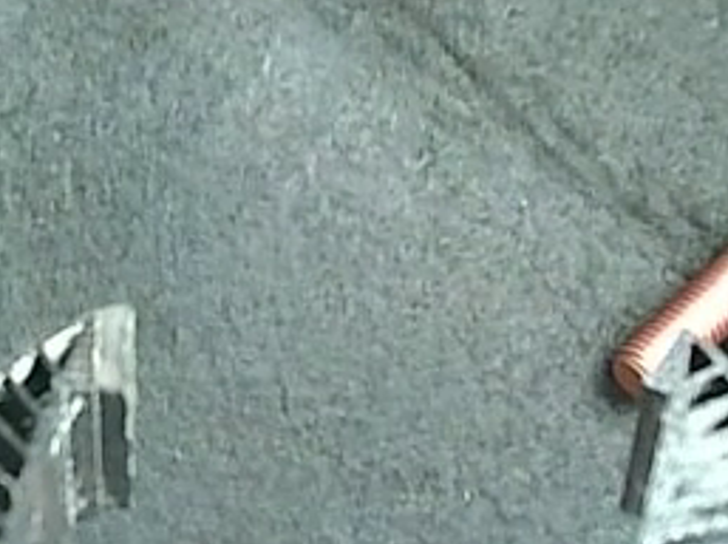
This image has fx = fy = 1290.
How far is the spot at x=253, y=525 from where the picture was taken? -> 0.163 metres
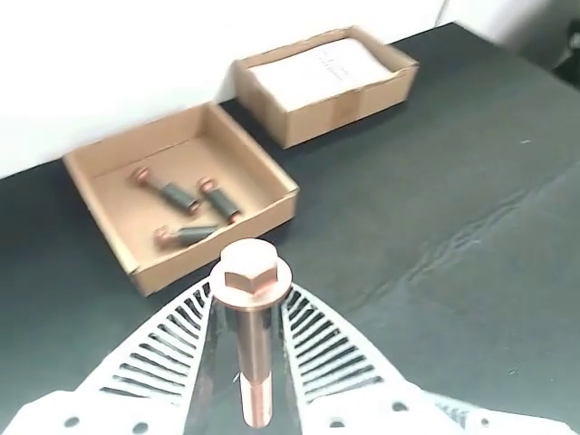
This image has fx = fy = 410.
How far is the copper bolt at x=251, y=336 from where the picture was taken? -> 0.118 metres
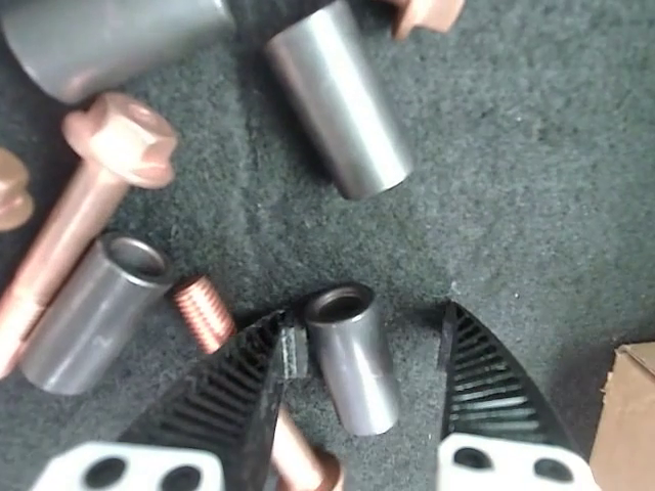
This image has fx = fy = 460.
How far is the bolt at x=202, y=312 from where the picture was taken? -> 0.118 metres
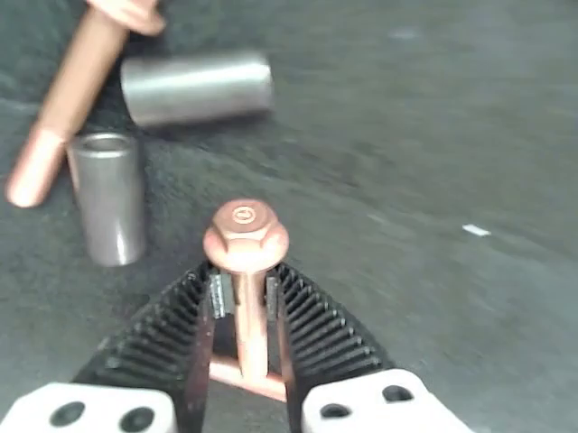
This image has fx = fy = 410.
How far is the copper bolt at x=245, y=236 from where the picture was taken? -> 0.112 metres
